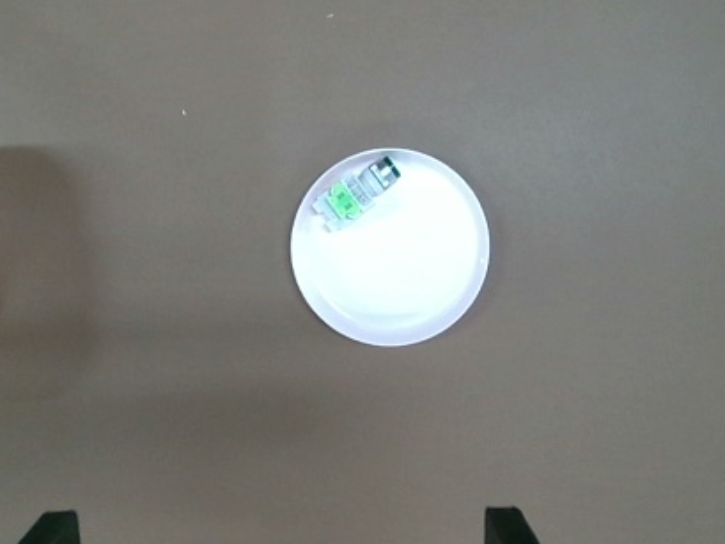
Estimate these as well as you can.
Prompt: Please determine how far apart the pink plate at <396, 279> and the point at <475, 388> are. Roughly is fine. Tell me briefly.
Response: ~5 inches

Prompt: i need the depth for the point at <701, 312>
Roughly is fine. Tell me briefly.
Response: I'd say 26 inches.

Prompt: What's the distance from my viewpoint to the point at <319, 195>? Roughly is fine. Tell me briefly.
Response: Close to 25 inches.

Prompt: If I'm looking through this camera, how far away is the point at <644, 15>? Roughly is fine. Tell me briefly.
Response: Roughly 25 inches.

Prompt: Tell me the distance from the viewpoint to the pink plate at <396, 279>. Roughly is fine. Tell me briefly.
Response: 26 inches from the camera.

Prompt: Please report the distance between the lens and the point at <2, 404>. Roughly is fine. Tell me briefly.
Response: Its depth is about 27 inches.

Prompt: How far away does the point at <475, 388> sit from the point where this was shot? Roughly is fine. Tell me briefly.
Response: Somewhere near 26 inches.

